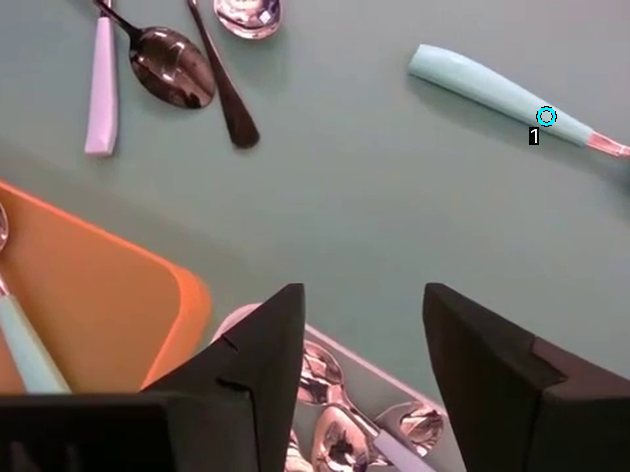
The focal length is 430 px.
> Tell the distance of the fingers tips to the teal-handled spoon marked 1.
The Euclidean distance from the gripper fingertips to the teal-handled spoon marked 1 is 19.5 centimeters.
